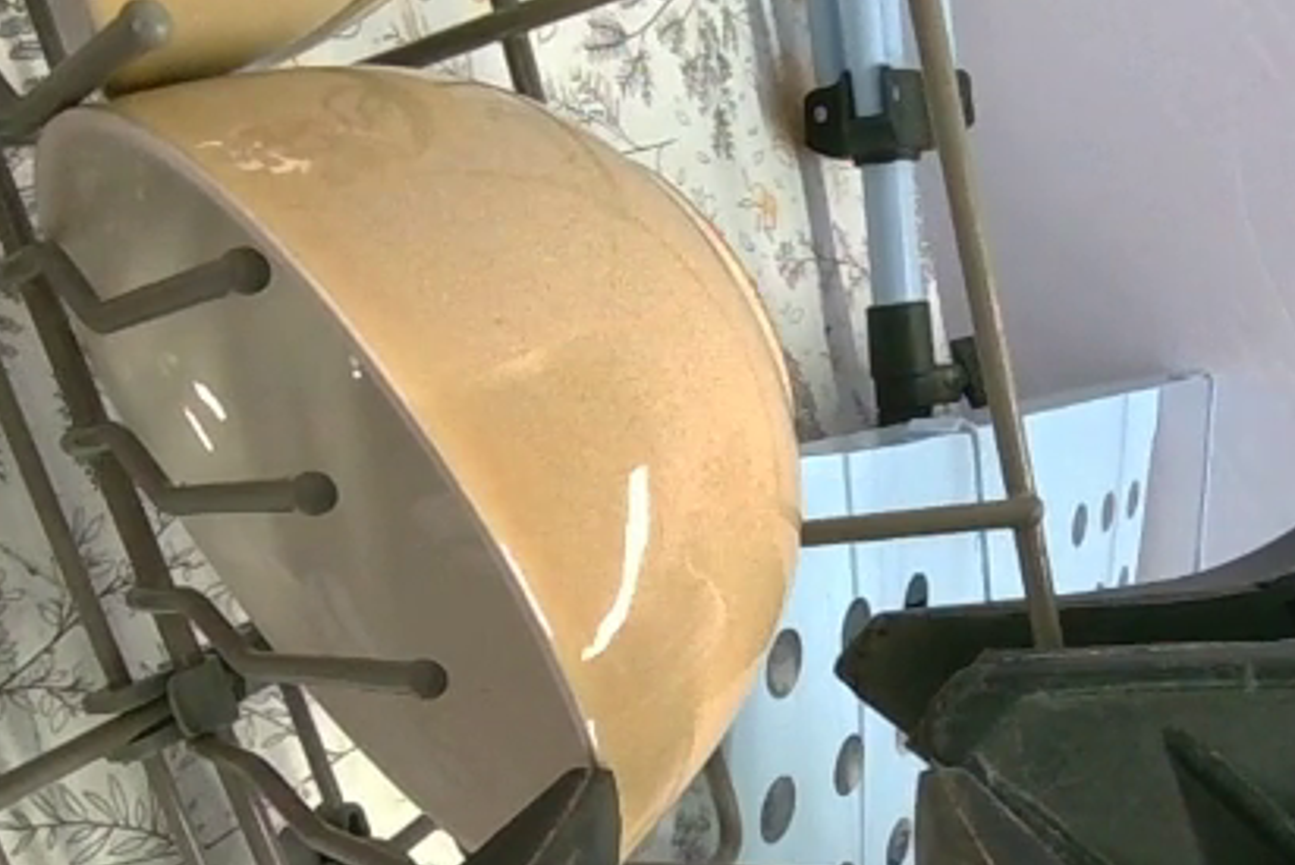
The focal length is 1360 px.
Q1. Could you tell me whether the speckled beige bowl at <501, 357> would fit into a gap 6 centimeters wide? (yes/no)
A1. No.

